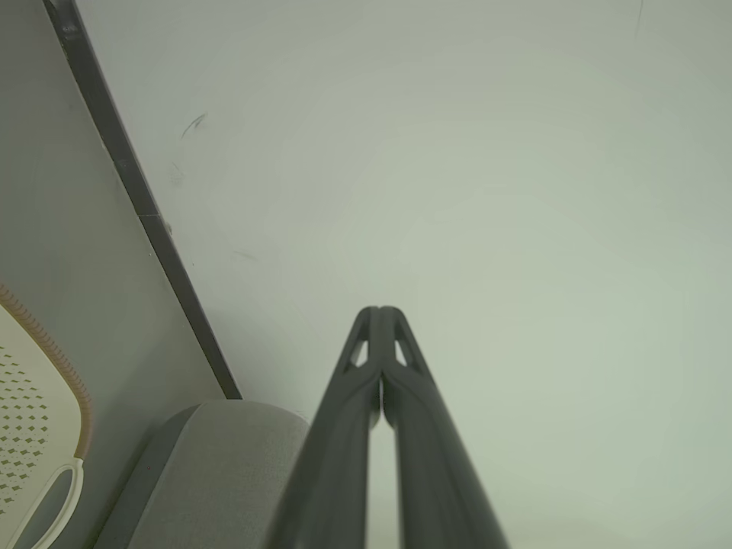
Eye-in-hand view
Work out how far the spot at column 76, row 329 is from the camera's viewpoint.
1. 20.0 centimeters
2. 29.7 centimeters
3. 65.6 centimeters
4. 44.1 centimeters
3
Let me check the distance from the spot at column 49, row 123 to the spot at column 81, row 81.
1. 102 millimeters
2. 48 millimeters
1
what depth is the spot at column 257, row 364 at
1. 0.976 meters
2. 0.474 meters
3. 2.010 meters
1
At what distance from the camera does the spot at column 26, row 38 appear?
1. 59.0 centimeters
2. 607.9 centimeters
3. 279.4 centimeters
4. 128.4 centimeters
1
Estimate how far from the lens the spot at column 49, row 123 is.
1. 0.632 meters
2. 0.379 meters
1
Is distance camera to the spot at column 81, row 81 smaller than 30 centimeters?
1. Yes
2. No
2
